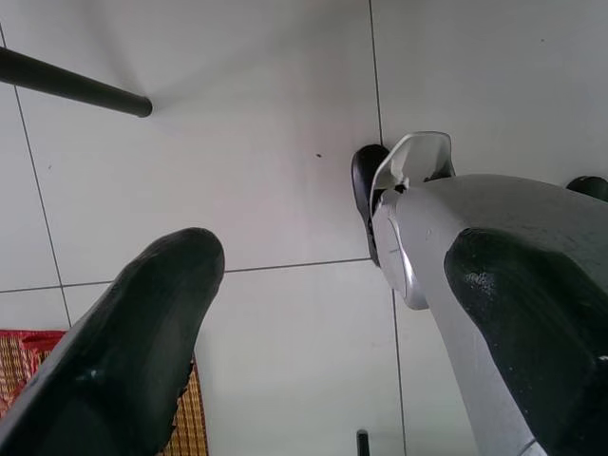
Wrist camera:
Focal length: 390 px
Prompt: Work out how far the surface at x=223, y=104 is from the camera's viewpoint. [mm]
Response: Roughly 606 millimeters.

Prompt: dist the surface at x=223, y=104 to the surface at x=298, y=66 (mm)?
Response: Roughly 131 millimeters.

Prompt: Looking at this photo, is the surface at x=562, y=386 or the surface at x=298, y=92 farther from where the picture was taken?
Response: The surface at x=298, y=92.

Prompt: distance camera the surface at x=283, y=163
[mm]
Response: Roughly 619 millimeters.

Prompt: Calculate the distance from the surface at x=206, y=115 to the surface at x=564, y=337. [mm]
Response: Roughly 618 millimeters.

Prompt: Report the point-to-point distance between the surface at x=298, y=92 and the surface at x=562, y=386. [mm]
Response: Roughly 582 millimeters.

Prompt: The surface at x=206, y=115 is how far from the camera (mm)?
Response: Roughly 611 millimeters.

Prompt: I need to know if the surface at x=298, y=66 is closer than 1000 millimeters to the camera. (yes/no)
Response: Yes.

